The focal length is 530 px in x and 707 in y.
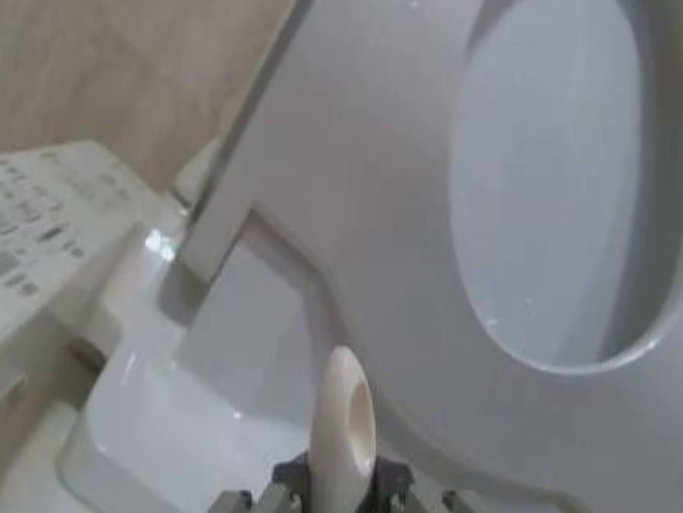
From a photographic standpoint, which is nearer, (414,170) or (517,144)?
(414,170)

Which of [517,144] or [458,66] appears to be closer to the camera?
[458,66]

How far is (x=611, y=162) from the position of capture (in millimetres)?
451

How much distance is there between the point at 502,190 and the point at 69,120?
426 millimetres

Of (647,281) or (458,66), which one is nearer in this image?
(458,66)

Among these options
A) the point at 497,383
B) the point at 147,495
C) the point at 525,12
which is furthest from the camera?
the point at 525,12

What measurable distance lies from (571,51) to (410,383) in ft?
0.83

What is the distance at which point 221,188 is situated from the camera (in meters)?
0.32

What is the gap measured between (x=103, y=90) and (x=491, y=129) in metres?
0.38

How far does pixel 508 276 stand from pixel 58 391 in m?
0.33

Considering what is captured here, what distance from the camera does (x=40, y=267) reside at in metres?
0.22

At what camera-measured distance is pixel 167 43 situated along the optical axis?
0.56 m

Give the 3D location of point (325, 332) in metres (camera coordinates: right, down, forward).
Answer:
(-0.012, 0.039, 0.349)

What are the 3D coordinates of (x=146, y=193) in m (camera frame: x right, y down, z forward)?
(-0.157, -0.037, 0.417)

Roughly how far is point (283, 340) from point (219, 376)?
45mm

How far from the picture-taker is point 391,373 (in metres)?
0.35

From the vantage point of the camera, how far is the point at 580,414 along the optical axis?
1.140ft

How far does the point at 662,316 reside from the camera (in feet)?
1.23

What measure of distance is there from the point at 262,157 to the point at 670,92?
349 mm

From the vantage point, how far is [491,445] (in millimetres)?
352

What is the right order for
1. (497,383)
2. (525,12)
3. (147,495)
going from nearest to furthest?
(147,495)
(497,383)
(525,12)

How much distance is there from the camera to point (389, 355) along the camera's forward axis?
34.6cm

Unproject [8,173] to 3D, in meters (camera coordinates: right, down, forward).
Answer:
(-0.170, -0.031, 0.264)
